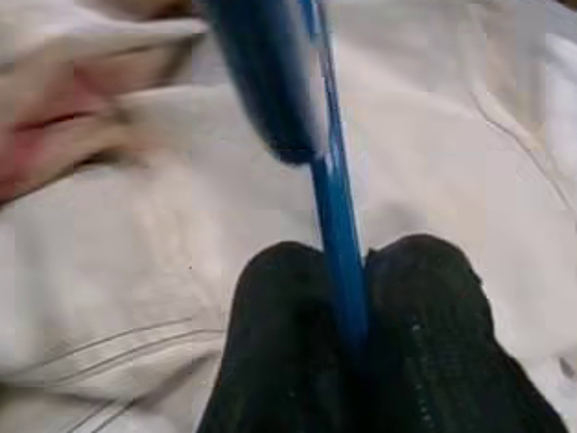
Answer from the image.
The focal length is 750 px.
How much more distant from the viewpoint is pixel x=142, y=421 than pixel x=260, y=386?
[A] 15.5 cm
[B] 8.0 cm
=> A
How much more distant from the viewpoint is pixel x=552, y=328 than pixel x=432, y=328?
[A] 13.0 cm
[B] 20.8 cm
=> B
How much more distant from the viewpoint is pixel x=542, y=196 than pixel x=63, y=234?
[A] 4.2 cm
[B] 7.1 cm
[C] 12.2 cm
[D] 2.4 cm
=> C
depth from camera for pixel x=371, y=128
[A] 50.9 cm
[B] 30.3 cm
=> B
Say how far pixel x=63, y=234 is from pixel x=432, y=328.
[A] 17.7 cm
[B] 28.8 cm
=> A
